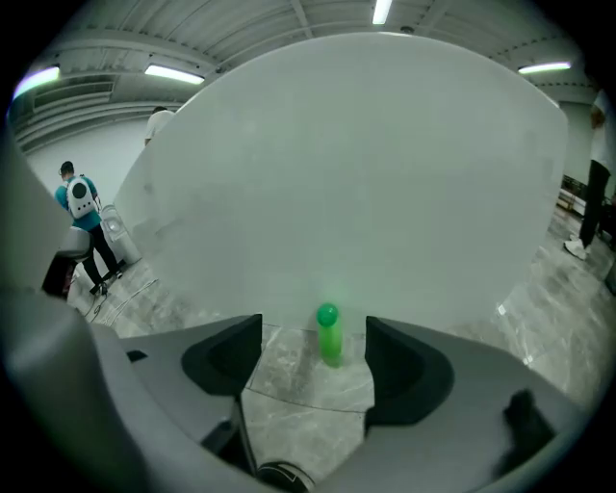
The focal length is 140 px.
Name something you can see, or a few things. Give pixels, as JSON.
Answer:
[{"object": "bottle", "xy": [329, 336]}]

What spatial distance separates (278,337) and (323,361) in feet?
0.51

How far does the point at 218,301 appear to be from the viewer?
426mm

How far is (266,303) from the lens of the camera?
0.36 meters

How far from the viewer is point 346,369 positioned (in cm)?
30.0

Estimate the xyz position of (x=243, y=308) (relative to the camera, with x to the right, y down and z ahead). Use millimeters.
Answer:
(-208, 193, 402)

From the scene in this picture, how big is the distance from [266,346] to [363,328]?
288 millimetres

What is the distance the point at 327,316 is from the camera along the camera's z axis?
0.657 feet

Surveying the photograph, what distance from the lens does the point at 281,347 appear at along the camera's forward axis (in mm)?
374

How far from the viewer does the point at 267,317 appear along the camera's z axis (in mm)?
397

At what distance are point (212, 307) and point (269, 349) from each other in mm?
278

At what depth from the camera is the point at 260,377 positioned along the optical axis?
300mm

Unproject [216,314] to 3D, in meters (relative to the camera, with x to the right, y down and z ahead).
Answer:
(-0.381, 0.277, 0.493)

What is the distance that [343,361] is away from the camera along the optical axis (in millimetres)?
317
